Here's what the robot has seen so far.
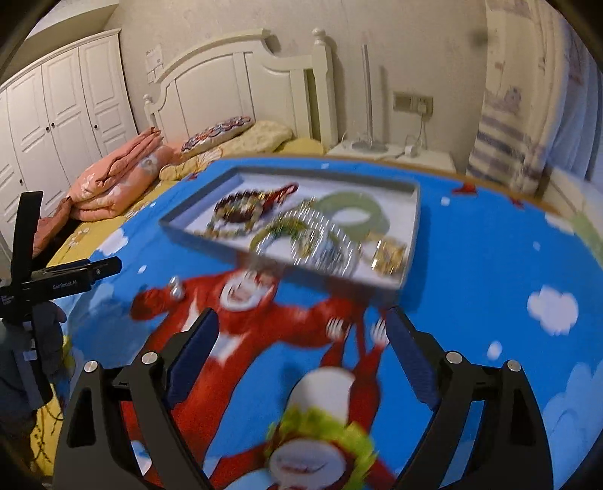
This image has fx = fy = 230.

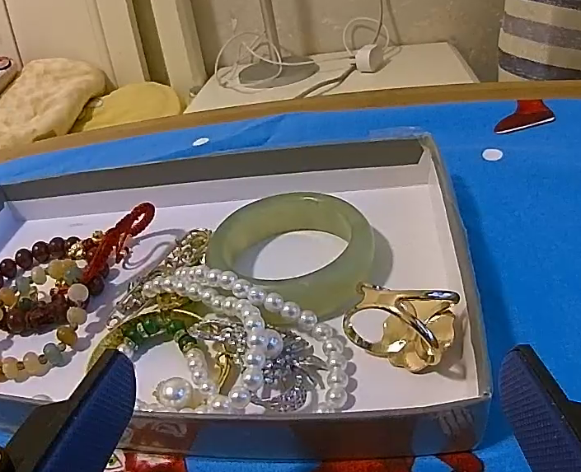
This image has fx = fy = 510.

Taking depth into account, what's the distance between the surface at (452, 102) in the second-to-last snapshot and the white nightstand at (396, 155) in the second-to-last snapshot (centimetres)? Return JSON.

{"answer_cm": 37.4}

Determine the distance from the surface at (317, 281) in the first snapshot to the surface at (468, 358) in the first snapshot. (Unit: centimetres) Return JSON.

{"answer_cm": 13.4}

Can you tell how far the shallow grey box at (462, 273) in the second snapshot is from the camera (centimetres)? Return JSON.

{"answer_cm": 18.3}

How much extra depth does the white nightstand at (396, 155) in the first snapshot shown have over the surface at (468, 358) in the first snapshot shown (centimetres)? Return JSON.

{"answer_cm": 67.4}

